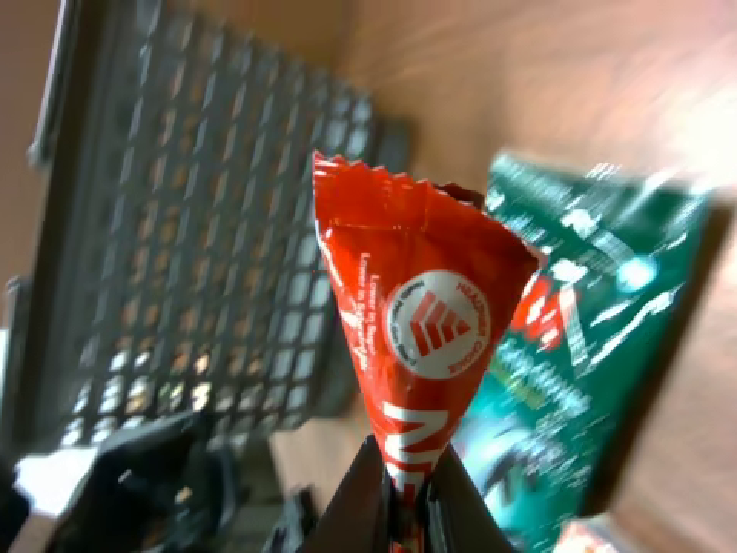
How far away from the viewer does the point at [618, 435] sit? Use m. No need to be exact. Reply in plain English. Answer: That's 0.22 metres.
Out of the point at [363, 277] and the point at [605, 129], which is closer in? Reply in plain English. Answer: The point at [363, 277], by the look of it.
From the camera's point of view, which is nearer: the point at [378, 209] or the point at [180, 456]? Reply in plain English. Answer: I'd say the point at [378, 209].
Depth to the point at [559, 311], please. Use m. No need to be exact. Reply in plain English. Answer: The depth is 0.24 metres.
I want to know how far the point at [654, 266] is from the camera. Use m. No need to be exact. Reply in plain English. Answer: About 0.20 metres.
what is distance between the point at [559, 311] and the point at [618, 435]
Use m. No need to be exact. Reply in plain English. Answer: It comes to 0.06 metres.
